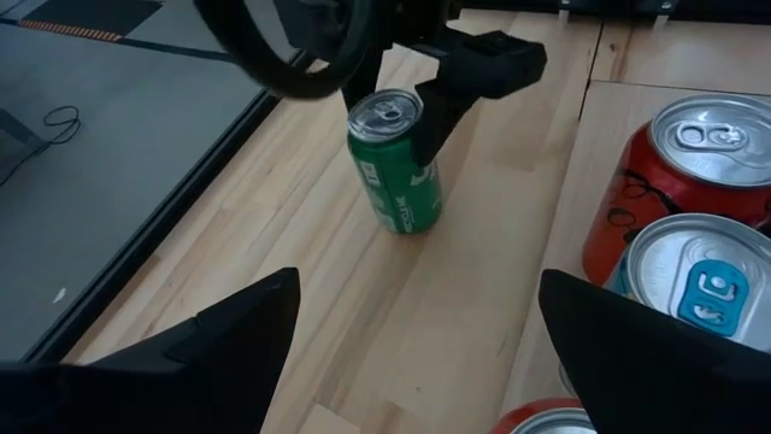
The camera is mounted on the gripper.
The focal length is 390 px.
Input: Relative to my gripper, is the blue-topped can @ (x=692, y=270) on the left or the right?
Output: right
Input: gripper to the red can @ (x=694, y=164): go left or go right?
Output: right
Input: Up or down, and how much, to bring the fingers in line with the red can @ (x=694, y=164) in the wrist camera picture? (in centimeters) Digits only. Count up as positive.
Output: +2.3
